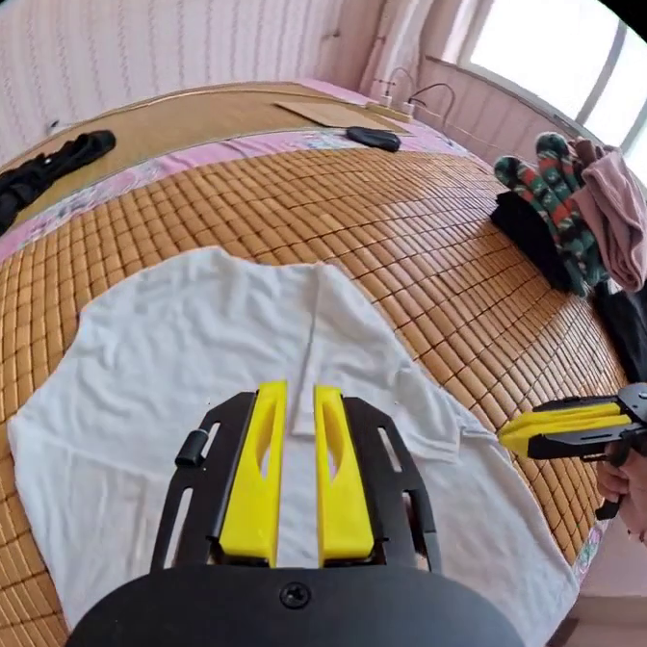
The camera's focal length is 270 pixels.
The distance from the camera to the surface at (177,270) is 29.5 cm.
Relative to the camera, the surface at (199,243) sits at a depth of 34.5 cm.
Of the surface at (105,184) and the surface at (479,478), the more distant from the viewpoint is the surface at (105,184).
